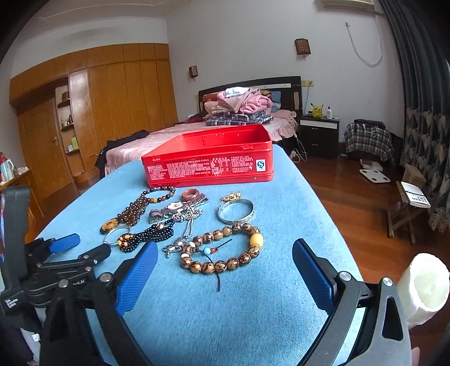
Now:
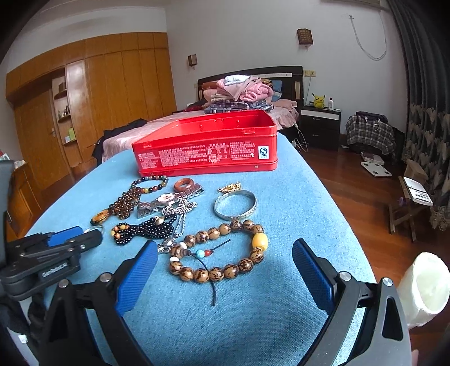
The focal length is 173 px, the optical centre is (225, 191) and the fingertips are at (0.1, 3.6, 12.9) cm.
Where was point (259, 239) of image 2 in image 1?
[255, 238]
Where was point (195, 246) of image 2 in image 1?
[202, 245]
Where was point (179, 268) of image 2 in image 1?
[189, 262]
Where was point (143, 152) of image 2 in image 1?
[152, 165]
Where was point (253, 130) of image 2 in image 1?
[251, 146]
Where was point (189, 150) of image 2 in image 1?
[194, 164]
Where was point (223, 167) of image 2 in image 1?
[225, 179]
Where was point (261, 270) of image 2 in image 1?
[258, 262]
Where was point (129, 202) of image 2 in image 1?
[135, 211]
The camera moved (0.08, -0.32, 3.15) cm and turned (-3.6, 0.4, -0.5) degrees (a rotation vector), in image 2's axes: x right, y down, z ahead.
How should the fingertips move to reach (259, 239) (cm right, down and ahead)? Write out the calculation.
Same point in image 1: (255, 238)
Lens distortion: small
Without the rotation = (255, 238) rotated by (3.6, -0.4, 0.5) degrees = (253, 227)
Shift in y = 227 - 239 = -12 px
Pixels from centre = 227 - 191 = 36 px
Depth = (focal length * move down - pixels from centre * move ahead) / shift = (173 * (-0.32) - 36 * 3.15) / (-12) = (-55.36 - 113.4) / (-12) = -168.76 / (-12) = 14.1 cm
Right of the camera ≈ 2.9 cm
Down from the camera ≈ 4.0 cm
Offset = (right, down, depth) - fingertips = (2.9, 4.0, 14.1) - (0.1, 3.6, 12.9) = (2.8, 0.4, 1.2) cm
Is that point where the fingertips would close? maybe
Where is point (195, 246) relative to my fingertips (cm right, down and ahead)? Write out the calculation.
Same point in image 1: (202, 245)
Lens distortion: small
Without the rotation = (202, 245) rotated by (3.6, -0.4, 0.5) degrees = (201, 233)
Shift in y = 233 - 246 = -13 px
Pixels from centre = 233 - 191 = 42 px
Depth = (focal length * move down - pixels from centre * move ahead) / shift = (173 * (-0.32) - 42 * 3.15) / (-13) = (-55.36 - 132.3) / (-13) = -187.66 / (-13) = 14.4 cm
Right of the camera ≈ -2.6 cm
Down from the camera ≈ 4.8 cm
Offset = (right, down, depth) - fingertips = (-2.6, 4.8, 14.4) - (0.1, 3.6, 12.9) = (-2.7, 1.2, 1.5) cm
Is that point where the fingertips would close? maybe
